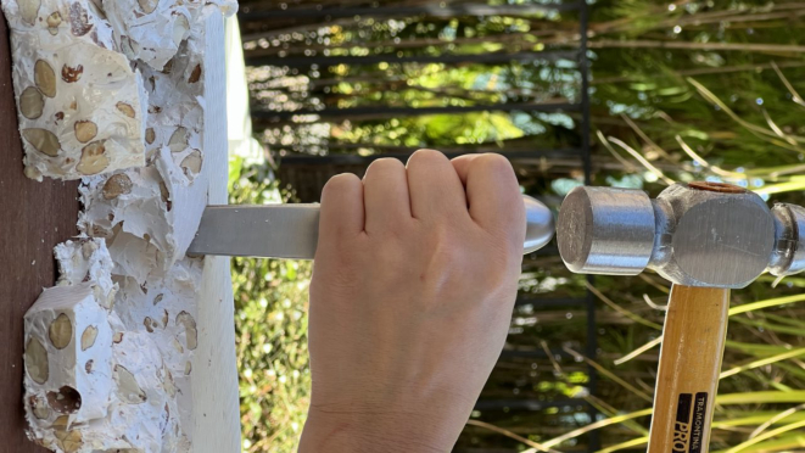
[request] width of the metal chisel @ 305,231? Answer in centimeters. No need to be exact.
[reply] 2
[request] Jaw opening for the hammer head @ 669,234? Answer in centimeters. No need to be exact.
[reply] 4
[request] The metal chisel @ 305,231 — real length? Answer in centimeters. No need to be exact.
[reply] 13
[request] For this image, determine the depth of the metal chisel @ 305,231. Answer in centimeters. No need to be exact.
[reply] 45
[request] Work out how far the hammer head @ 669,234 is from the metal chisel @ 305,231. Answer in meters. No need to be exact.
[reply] 0.15
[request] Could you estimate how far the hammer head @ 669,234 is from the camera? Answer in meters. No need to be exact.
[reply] 0.49
